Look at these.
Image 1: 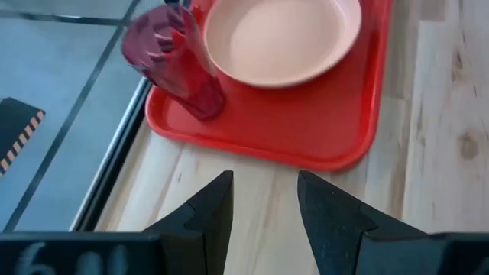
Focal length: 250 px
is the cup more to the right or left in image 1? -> left
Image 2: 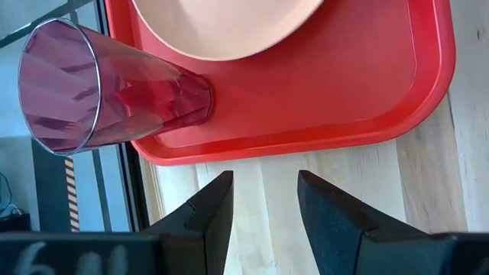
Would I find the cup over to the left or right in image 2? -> left
